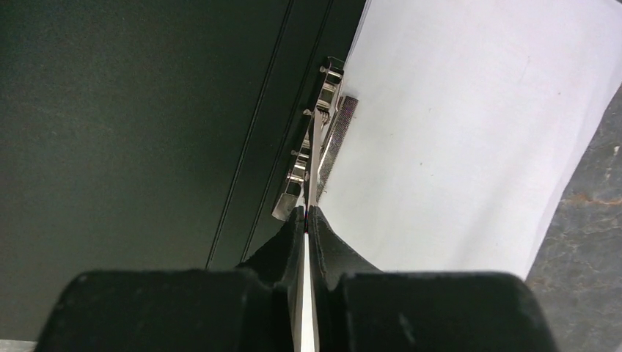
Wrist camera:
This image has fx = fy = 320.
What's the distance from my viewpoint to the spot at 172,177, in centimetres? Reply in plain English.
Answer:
The distance between the lens and the spot at 172,177 is 17.2 centimetres.
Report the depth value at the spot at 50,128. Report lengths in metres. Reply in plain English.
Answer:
The range from the camera to the spot at 50,128 is 0.149 metres.
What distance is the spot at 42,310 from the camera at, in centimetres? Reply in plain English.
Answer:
The depth of the spot at 42,310 is 17.6 centimetres.
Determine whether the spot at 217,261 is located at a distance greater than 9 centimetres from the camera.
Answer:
Yep
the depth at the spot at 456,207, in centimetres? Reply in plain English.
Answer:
The z-distance from the camera to the spot at 456,207 is 23.7 centimetres.
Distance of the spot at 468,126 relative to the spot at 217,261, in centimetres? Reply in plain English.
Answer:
The actual distance between the spot at 217,261 and the spot at 468,126 is close to 18.8 centimetres.
